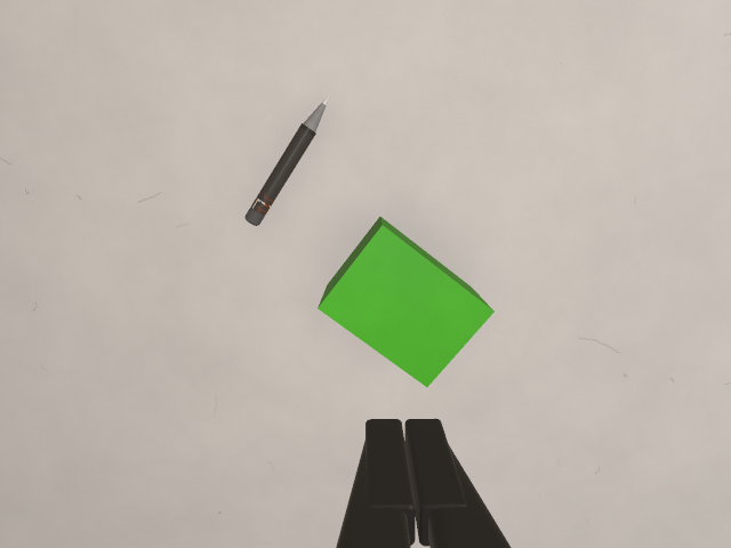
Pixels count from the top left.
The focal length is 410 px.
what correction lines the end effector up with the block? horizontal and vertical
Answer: Right 1.0 cm, then up 0.8 cm
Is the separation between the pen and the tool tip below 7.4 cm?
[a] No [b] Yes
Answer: a
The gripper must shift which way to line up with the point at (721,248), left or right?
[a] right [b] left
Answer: a
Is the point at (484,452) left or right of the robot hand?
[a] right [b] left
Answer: a
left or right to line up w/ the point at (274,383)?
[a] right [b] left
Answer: b
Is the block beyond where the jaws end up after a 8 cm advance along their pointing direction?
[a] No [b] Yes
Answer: b
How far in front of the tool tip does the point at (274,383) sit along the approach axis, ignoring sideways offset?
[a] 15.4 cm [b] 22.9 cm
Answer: a
